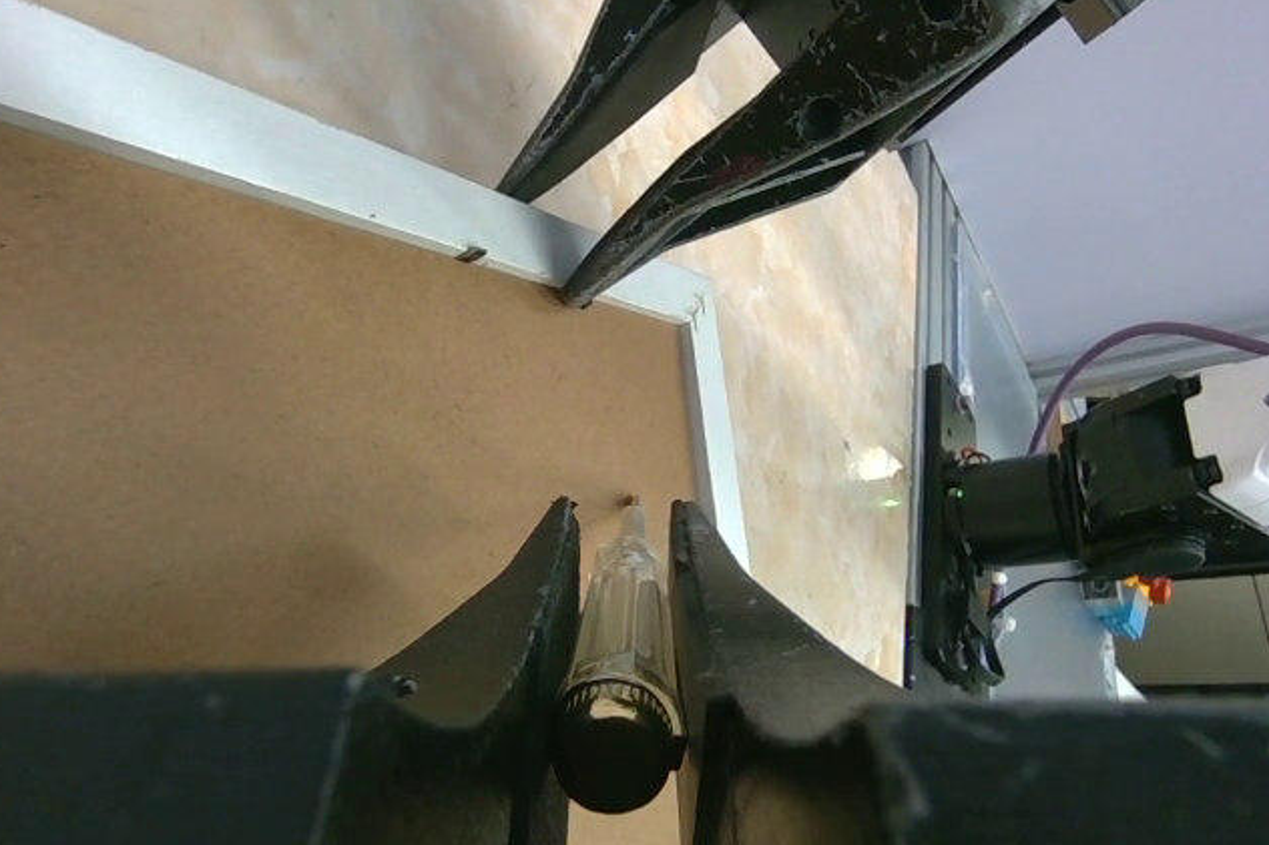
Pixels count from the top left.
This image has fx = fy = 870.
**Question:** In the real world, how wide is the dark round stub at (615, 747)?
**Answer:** 1.3 cm.

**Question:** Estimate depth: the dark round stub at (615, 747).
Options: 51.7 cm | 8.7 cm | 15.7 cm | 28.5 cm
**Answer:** 8.7 cm

